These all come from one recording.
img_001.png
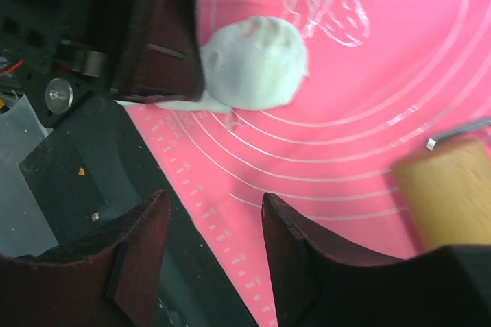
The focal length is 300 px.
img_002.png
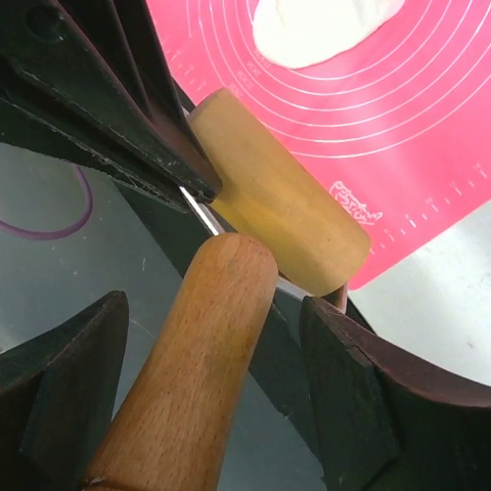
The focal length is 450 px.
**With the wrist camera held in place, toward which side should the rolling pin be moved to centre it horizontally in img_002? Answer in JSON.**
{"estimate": "right"}

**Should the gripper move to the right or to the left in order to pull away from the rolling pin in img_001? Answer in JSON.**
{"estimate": "left"}

